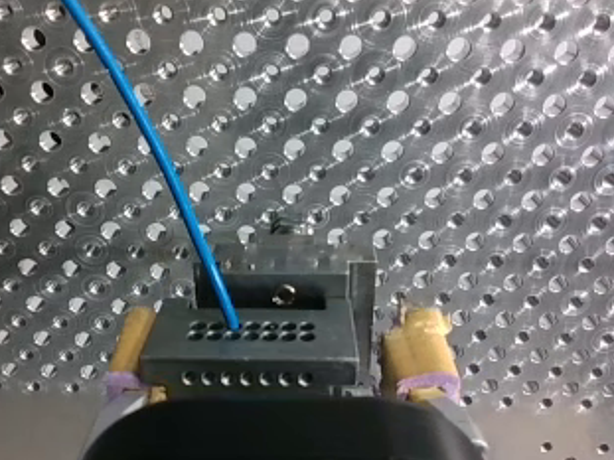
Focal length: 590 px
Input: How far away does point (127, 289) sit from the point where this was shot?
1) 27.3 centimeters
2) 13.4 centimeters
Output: 1) 27.3 centimeters
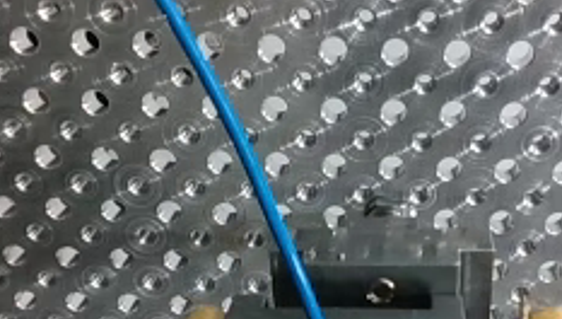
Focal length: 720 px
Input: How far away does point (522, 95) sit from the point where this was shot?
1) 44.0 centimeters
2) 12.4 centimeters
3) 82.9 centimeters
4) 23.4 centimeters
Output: 4) 23.4 centimeters
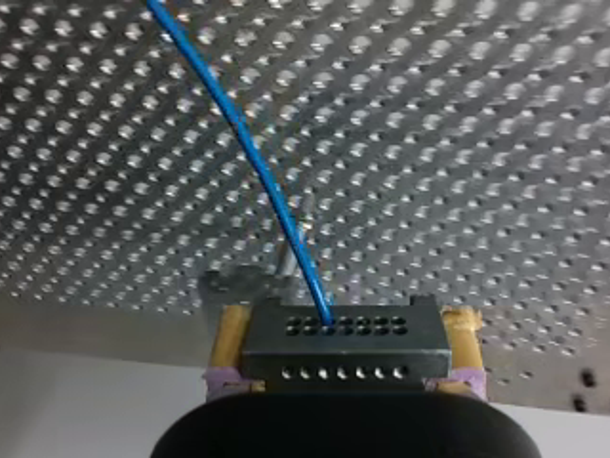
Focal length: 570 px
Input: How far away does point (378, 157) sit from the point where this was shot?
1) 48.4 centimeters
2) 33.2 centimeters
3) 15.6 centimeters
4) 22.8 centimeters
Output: 2) 33.2 centimeters
